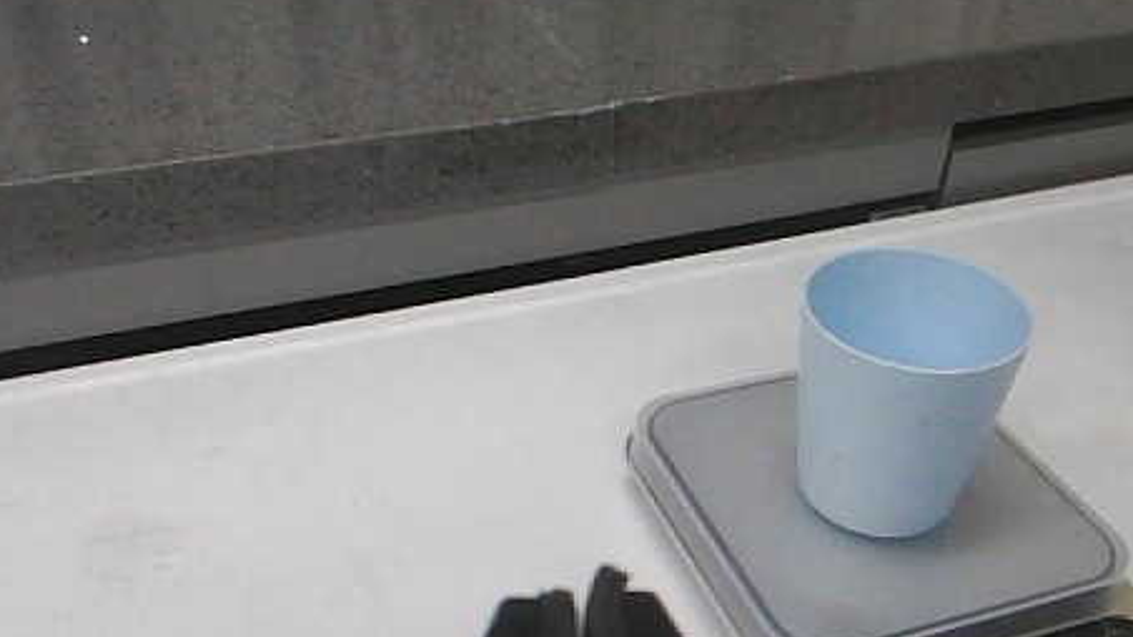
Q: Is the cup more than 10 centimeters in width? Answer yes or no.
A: no
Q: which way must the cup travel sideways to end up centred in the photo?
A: left
